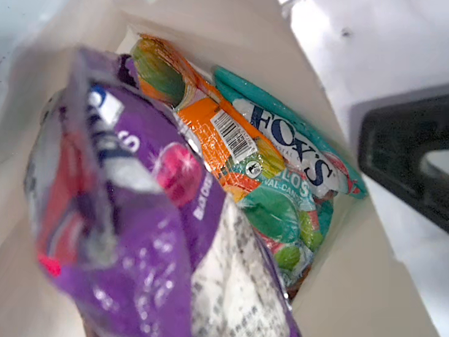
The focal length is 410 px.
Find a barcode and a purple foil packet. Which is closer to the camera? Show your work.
Barcode: at (240, 147), depth ≈ 25.6 cm
Purple foil packet: at (159, 260), depth ≈ 7.4 cm
Compare the depths: 7.4 < 25.6
Closer to the camera: purple foil packet
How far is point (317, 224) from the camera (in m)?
0.276
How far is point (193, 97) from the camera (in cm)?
24.7
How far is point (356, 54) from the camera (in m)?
0.093
